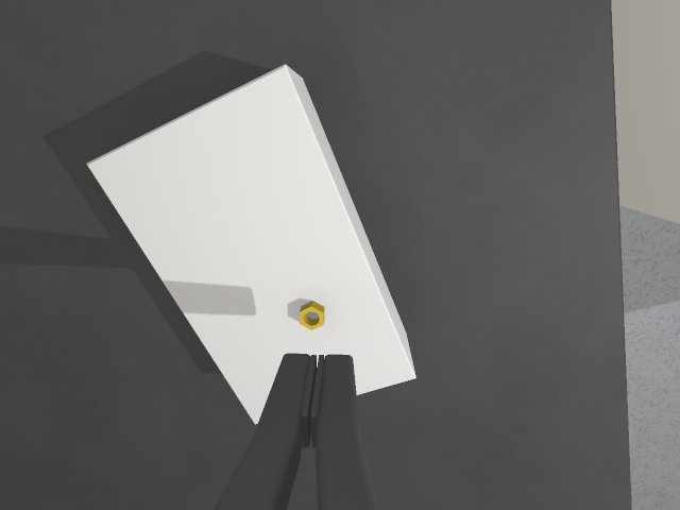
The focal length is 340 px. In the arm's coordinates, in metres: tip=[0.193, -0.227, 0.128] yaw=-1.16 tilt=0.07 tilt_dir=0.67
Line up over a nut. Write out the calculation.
Nut: at (309, 321)
Going straight down, the gripper lands at: (328, 312)
Error right in the picture ≈ -0.007 m
Error up in the picture ≈ -0.003 m
Picture right, in the arm's axes = (cos(yaw), sin(yaw)) = (cos(-1.16), sin(-1.16)) = (0.399, -0.917)
Picture up, in the arm's axes = (-sin(yaw), cos(yaw)) = (0.917, 0.399)
Move = error right × picture right + error up × picture up = -0.007 × (0.399, -0.917) + (-0.003) × (0.917, 0.399) = (-0.006, 0.005) m
New position = tip + move = (0.193, -0.227) + (-0.006, 0.005) = (0.187, -0.222) m
Distance to move = √((-0.006)² + 0.005²) = 0.008 m
Lined up before moving (within 0.02 m)? 0.008 < 0.02, so yes
